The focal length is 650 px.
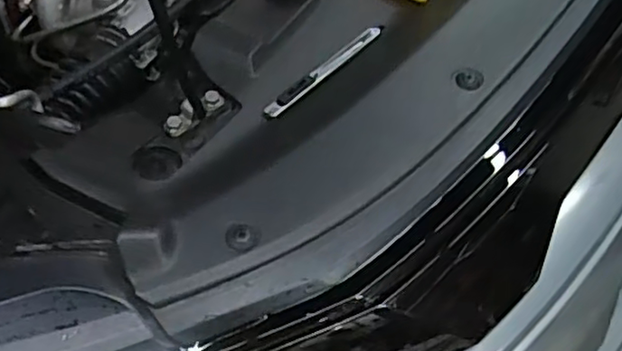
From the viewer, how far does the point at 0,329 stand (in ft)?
1.076

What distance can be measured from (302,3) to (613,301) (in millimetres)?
333

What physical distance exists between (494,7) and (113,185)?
1.037ft

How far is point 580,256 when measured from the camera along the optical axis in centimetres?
45.0

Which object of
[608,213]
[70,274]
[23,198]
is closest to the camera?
[70,274]

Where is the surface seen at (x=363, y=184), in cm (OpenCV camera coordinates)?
(3.2, 0.6, 40.0)

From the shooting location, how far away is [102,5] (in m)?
0.615

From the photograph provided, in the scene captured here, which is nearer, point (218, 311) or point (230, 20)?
point (218, 311)

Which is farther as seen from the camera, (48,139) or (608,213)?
(608,213)

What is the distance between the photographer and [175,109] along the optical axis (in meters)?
0.470

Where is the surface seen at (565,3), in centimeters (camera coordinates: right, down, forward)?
(19.9, -13.4, 50.8)

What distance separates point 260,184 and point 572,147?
234mm

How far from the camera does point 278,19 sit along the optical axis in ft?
1.722

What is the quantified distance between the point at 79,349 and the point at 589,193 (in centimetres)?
36.1

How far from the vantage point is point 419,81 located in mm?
453

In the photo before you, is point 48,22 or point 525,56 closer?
point 525,56

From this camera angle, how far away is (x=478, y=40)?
0.483 metres

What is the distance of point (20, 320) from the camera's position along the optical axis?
33.0cm

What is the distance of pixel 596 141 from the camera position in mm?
491

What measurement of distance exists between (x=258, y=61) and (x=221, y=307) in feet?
0.702

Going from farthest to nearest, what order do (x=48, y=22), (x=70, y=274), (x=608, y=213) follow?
(x=48, y=22), (x=608, y=213), (x=70, y=274)

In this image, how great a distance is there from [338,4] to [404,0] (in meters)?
0.058

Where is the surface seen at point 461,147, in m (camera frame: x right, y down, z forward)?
(0.097, -0.018, 0.420)
